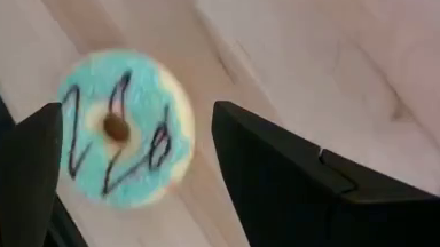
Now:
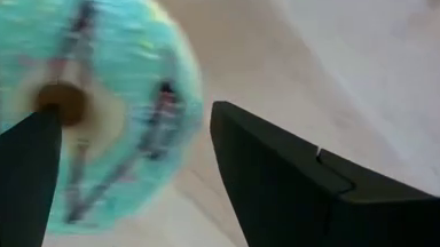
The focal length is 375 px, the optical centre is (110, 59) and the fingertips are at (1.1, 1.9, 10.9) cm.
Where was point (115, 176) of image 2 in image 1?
[129, 173]
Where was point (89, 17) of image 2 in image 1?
[129, 81]
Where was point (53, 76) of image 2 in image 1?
[109, 109]
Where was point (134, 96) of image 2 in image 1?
[146, 128]
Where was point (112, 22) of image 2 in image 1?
[140, 86]
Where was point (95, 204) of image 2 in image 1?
[117, 187]
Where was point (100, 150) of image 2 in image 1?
[126, 156]
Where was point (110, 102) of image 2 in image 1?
[134, 129]
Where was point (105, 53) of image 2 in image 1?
[135, 101]
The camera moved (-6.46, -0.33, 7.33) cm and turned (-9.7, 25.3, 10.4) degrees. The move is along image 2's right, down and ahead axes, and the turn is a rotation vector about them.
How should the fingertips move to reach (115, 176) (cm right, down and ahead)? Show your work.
In image 1: (129, 173)
Lens distortion: small
With the camera's turn undone = (129, 173) rotated by (9.7, -25.3, -10.4) degrees = (-25, 121)
Shift in x = -25 - 115 = -140 px
Pixels from centre = -25 - 110 = -135 px
Depth = (focal length · move right - pixels from centre · move ahead) / shift = (375 · (-6.46) - (-135) · 7.33) / (-140) = (-2422.5 - (-989.55)) / (-140) = -1432.95 / (-140) = 10.2 cm
Right of the camera = (x - centre x) · depth / focal length = (115 - 110) · 10.2 / 375 = 0.1 cm
Down from the camera = (y - centre y) · depth / focal length = (176 - 59) · 10.2 / 375 = 3.2 cm
From the fingertips = (right, down, depth) - fingertips = (0.1, 3.2, 10.2) - (1.1, 1.9, 10.9) = (-1.0, 1.3, -0.7) cm
If I closed now, would that point be between the fingertips? maybe
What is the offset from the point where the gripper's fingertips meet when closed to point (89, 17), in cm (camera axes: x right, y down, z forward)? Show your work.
In image 1: (129, 81)
Lens distortion: small
With the camera's turn undone = (129, 81) rotated by (9.7, -25.3, -10.4) degrees = (-46, 28)
Shift in x = -46 - 89 = -135 px
Pixels from centre = -46 - 110 = -156 px
Depth = (focal length · move right - pixels from centre · move ahead) / shift = (375 · (-6.46) - (-156) · 7.33) / (-135) = (-2422.5 - (-1143.48)) / (-135) = -1279.02 / (-135) = 9.5 cm
Right of the camera = (x - centre x) · depth / focal length = (89 - 110) · 9.5 / 375 = -0.5 cm
Down from the camera = (y - centre y) · depth / focal length = (17 - 59) · 9.5 / 375 = -1.1 cm
From the fingertips = (right, down, depth) - fingertips = (-0.5, -1.1, 9.5) - (1.1, 1.9, 10.9) = (-1.6, -3.0, -1.4) cm
If I closed now, would that point be between the fingertips? no
